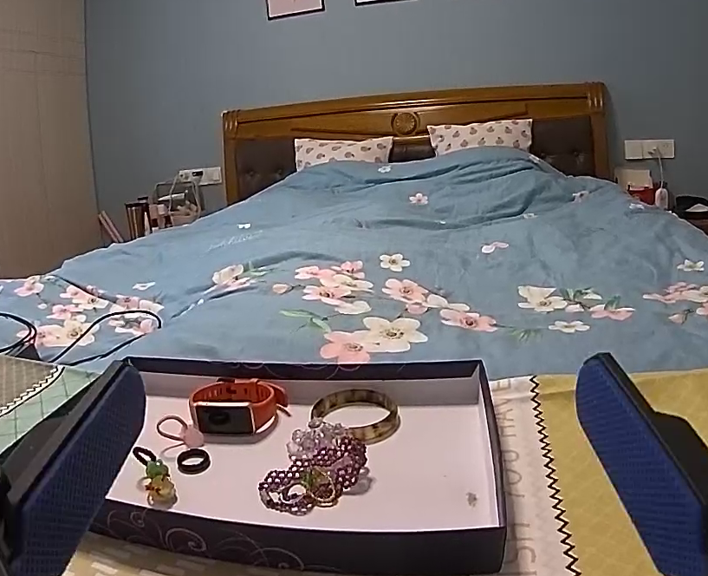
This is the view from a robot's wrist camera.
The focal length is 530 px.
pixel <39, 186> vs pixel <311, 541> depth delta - 2.20 meters.
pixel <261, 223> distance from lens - 1.70 meters.
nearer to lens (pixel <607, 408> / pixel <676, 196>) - Pixel <607, 408>.
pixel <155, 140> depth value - 2.70 meters.
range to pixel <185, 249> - 1.35 meters.
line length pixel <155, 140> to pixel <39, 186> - 0.70 meters.
